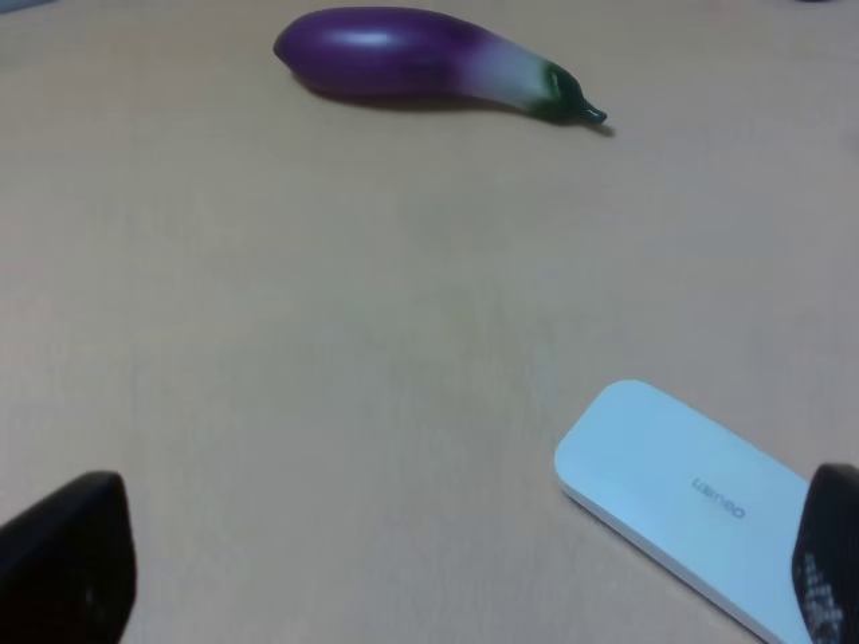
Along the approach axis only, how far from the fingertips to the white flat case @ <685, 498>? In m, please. 0.173 metres
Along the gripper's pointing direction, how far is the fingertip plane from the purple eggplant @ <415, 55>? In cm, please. 41.3 centimetres
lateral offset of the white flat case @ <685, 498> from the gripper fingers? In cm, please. 9.7 centimetres right
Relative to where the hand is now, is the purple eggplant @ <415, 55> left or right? left
